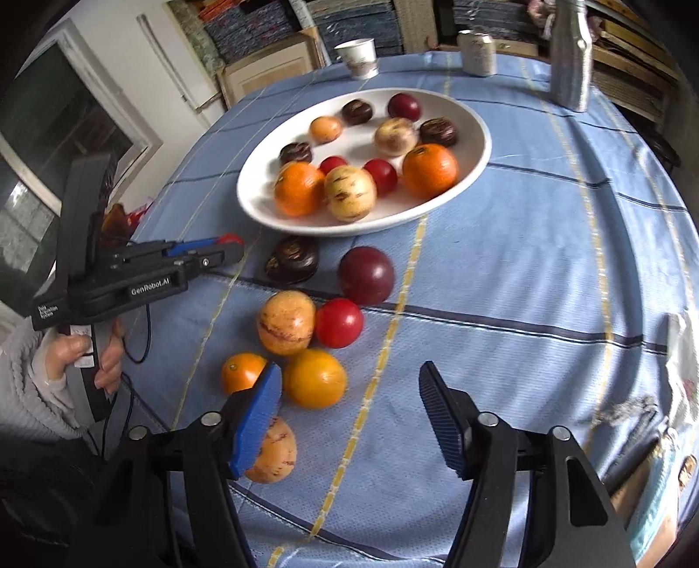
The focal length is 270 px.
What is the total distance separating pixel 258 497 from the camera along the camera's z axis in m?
0.145

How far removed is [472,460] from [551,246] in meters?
0.179

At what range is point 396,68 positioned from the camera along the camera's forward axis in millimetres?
395

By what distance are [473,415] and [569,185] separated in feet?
0.814

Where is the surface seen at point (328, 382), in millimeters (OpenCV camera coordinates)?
(-13, 47, 144)

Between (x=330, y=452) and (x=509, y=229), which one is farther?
(x=509, y=229)

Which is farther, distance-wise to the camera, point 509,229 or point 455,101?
point 455,101

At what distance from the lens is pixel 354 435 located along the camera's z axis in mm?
151

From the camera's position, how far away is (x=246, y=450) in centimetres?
7.2

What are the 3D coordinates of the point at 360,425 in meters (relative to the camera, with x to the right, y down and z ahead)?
(0.005, 0.079, 0.153)

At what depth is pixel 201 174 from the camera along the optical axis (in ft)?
1.244

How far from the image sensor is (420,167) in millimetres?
174

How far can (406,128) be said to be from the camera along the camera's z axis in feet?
0.700

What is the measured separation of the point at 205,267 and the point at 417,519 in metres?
0.223

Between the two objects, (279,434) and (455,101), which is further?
(455,101)

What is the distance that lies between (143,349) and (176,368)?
8.1cm

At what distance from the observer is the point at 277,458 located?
132mm

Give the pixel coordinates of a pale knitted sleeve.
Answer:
(31, 385)
